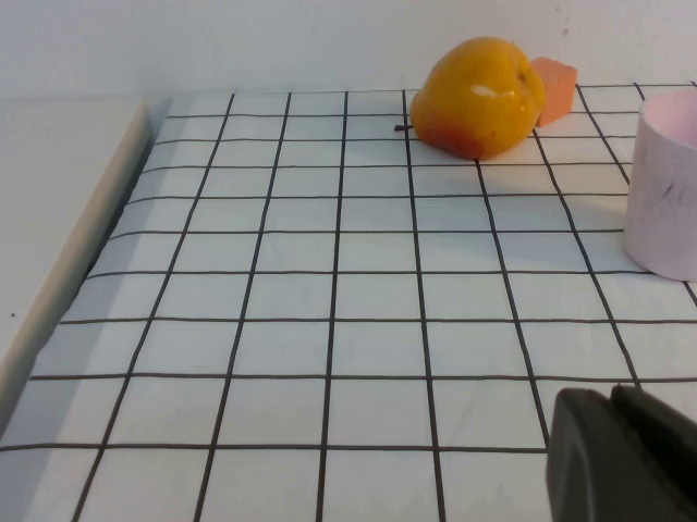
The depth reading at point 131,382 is 12.5 in.
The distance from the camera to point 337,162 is 18.7 in.
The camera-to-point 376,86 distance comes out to 22.3 in.
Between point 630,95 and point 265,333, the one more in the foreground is point 265,333.
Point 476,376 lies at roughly 12.5 in from the camera.
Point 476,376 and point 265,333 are 4.3 in apart.
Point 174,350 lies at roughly 13.1 in from the camera.
